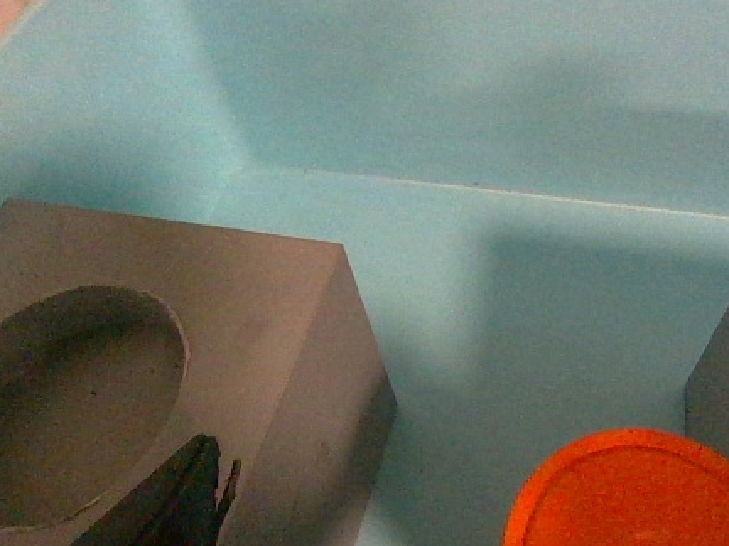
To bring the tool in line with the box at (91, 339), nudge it left.
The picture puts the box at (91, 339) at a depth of 15.3 centimetres.
